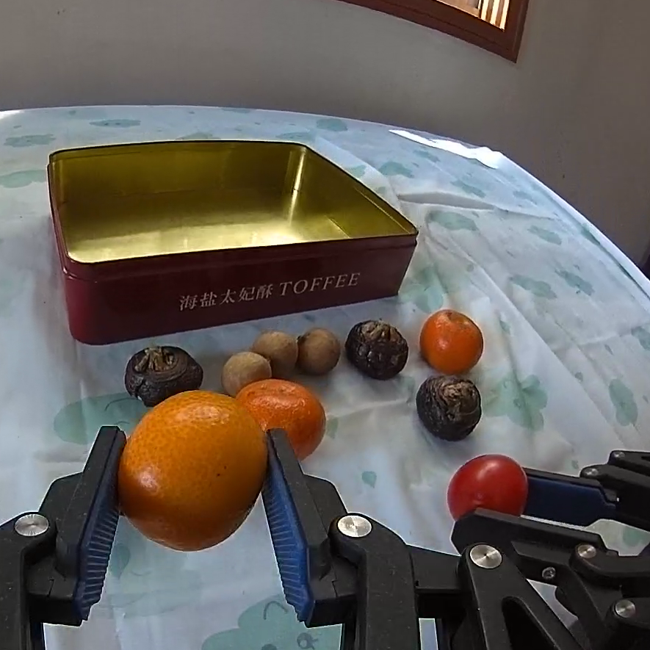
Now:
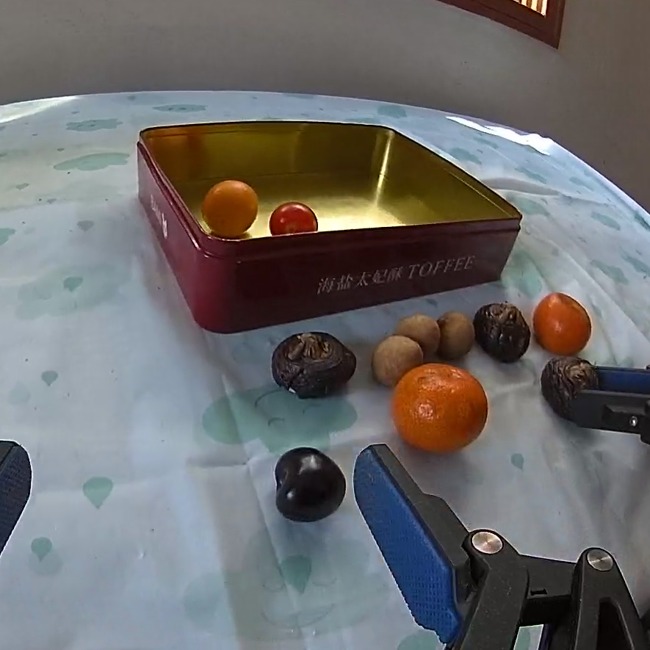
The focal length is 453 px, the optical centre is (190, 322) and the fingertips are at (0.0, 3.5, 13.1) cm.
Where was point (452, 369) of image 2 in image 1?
[289, 386]
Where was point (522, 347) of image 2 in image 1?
[397, 364]
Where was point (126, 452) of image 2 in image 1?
out of view
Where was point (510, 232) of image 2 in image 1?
[408, 248]
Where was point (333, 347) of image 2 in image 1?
[179, 360]
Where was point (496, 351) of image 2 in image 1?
[366, 368]
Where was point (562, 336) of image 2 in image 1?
[447, 354]
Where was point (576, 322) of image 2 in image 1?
[463, 341]
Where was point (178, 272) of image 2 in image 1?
[63, 287]
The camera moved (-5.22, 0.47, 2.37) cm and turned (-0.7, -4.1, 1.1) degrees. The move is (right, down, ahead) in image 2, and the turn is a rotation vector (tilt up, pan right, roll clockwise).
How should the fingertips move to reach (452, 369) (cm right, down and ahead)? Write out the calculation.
Match in image 1: (289, 386)
Lens distortion: too large to triangulate
Depth by eye ≈ 16.4 cm
Right of the camera ≈ 10.8 cm
Down from the camera ≈ 2.0 cm
From the fingertips = (right, down, depth) - fingertips = (10.8, 2.0, 16.4) - (0.0, 3.5, 13.1) = (10.8, -1.5, 3.3) cm
Between the fingers? no
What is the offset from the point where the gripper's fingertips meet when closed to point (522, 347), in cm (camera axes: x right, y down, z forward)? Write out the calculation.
Match in image 1: (397, 364)
Lens distortion: too large to triangulate
Depth by eye ≈ 20.1 cm
Right of the camera ≈ 18.4 cm
Down from the camera ≈ 1.4 cm
From the fingertips = (right, down, depth) - fingertips = (18.4, 1.4, 20.1) - (0.0, 3.5, 13.1) = (18.4, -2.1, 7.0) cm
Between the fingers? no
